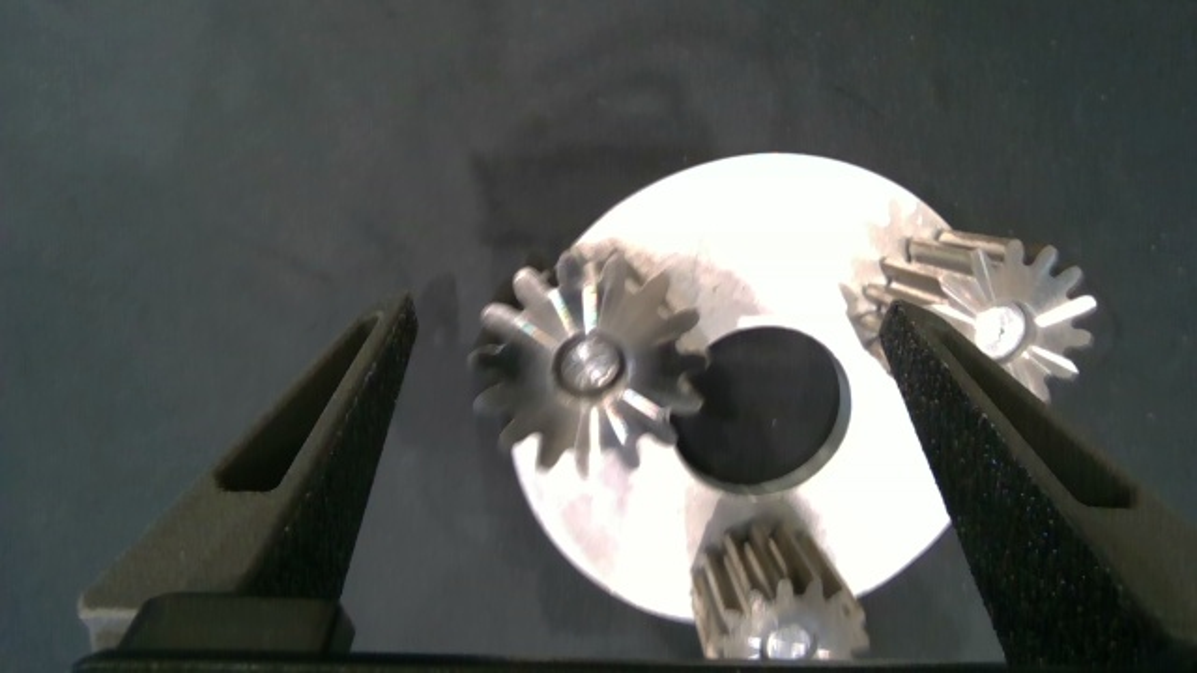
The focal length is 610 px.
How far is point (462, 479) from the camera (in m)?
0.177
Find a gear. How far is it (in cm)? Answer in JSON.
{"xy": [588, 365], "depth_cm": 13.5}
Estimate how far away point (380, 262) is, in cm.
15.9
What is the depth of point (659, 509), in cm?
17.6
